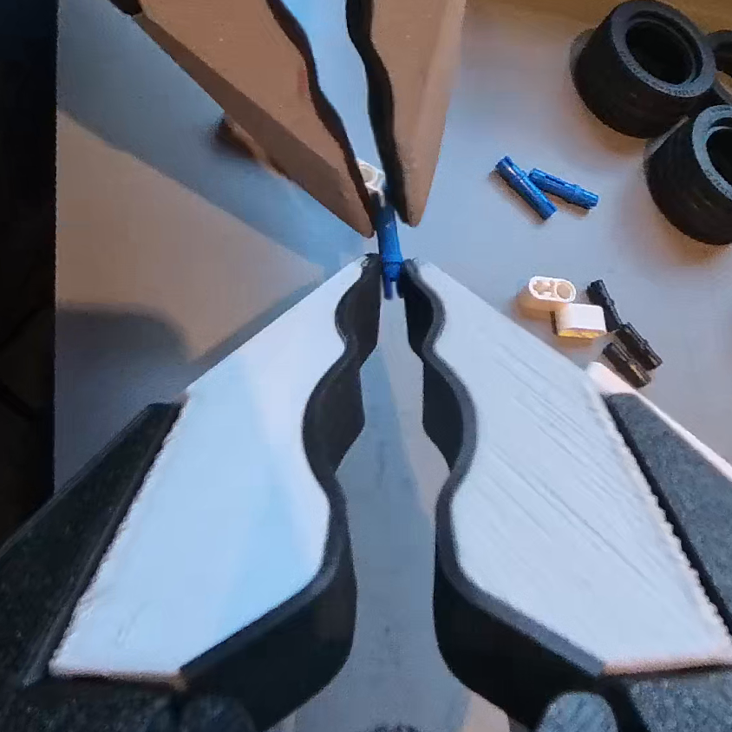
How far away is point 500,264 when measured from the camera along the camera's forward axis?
0.689 ft

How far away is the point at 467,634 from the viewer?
7.4cm

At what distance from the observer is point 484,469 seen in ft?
0.279

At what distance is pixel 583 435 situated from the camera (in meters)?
0.089

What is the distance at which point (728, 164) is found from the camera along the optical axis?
24.2 centimetres

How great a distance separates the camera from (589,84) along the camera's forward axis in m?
0.234

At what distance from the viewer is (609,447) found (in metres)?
0.088
